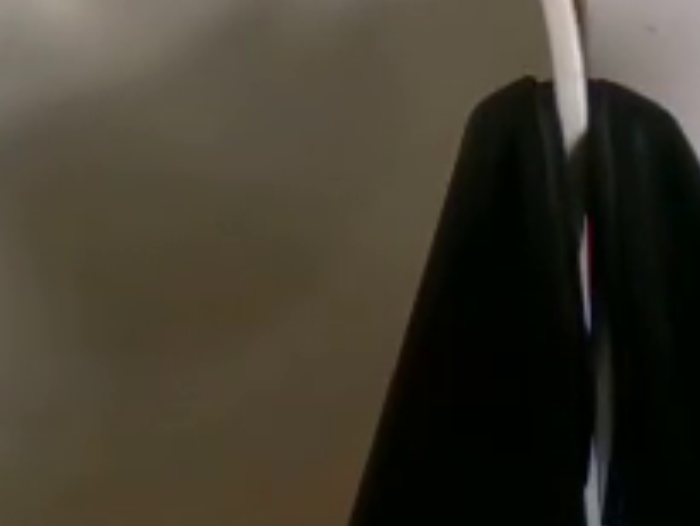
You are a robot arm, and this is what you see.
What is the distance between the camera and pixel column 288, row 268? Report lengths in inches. around 7.4in
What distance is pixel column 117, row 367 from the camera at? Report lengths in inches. around 7.5in
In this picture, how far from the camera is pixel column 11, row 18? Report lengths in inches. around 7.6in
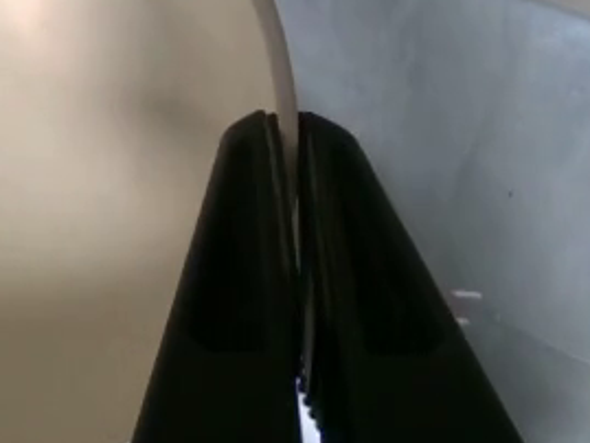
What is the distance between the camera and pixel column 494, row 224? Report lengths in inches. around 26.8in
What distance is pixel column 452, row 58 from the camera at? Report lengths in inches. around 26.3in
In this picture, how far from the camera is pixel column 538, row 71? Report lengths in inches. around 25.8in
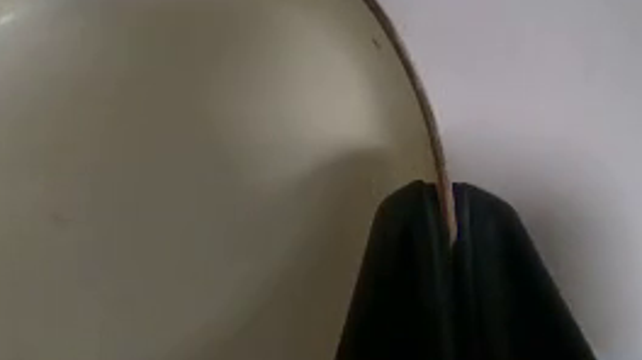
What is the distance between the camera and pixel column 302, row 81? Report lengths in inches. around 6.3in
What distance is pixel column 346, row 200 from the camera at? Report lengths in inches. around 6.1in
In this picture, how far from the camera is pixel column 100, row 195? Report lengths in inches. around 6.7in
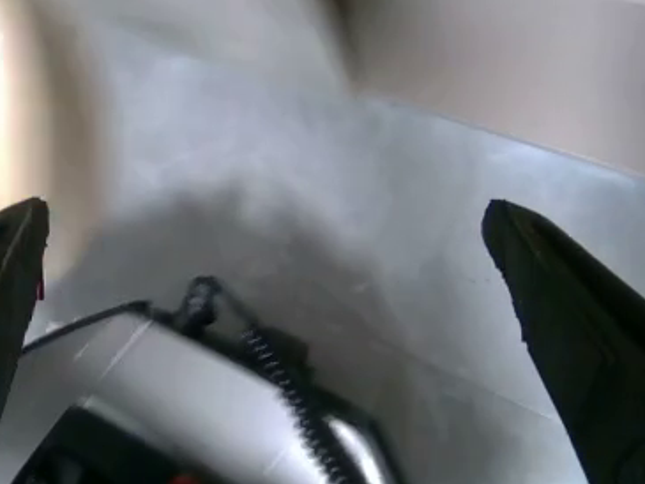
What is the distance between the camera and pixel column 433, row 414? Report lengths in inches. around 28.4in
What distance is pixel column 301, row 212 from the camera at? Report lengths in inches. around 29.4in
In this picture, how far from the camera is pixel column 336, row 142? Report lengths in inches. around 29.0in
